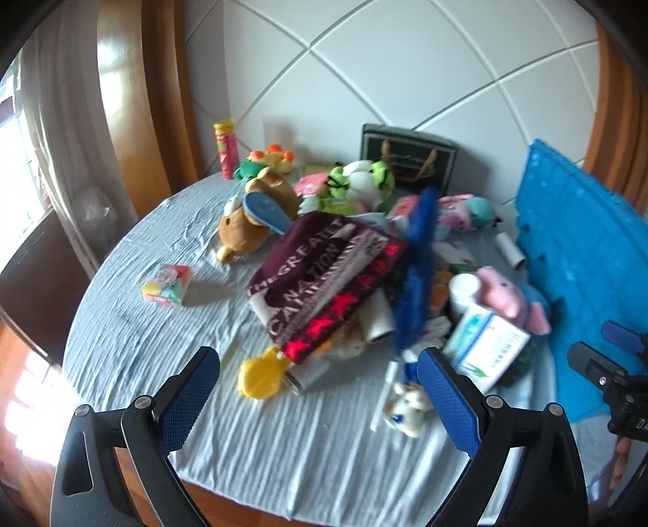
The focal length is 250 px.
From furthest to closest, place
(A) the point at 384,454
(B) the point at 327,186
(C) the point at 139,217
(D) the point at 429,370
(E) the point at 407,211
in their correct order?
(C) the point at 139,217
(B) the point at 327,186
(E) the point at 407,211
(A) the point at 384,454
(D) the point at 429,370

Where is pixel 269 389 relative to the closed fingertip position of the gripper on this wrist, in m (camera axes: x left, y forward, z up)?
(0.061, 0.150, -0.103)

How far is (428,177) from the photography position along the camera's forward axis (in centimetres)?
63.6

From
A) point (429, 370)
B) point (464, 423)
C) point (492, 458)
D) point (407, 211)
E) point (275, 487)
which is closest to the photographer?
point (492, 458)

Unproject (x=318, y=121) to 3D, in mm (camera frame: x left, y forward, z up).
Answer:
(3, 705, 506)

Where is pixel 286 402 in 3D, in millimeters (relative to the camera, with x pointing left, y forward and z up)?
(43, 298, -165)

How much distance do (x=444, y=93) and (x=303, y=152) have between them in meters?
0.520

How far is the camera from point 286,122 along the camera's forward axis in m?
0.722

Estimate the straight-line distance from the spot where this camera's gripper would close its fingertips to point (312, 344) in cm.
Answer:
15.3

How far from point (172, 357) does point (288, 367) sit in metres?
0.196

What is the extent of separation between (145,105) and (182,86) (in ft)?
0.511

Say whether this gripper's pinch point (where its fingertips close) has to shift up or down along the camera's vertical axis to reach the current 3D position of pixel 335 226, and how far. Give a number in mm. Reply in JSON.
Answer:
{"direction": "up", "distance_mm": 108}

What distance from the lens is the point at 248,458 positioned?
0.241 metres

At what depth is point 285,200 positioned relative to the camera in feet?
1.383

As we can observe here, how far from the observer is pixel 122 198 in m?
1.011

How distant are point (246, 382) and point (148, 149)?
93.1cm

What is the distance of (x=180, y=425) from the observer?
69 millimetres

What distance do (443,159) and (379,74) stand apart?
1.065 ft

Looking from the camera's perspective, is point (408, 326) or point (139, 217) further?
point (139, 217)

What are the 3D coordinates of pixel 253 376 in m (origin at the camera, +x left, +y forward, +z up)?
(0.079, 0.275, -0.119)

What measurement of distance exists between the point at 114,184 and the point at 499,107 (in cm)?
178.2

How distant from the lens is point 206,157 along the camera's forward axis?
0.855m

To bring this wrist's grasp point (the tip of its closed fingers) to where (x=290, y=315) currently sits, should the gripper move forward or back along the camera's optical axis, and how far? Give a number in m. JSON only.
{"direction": "forward", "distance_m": 0.157}

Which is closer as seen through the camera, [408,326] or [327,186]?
[408,326]

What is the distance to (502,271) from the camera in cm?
46.1

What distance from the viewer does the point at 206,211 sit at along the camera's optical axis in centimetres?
62.8

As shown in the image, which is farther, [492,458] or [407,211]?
[407,211]
